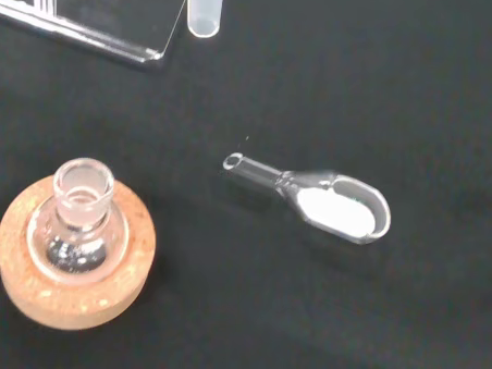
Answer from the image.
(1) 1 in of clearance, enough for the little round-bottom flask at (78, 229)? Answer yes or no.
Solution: no
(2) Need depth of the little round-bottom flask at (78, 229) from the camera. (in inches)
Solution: About 12.2 in.
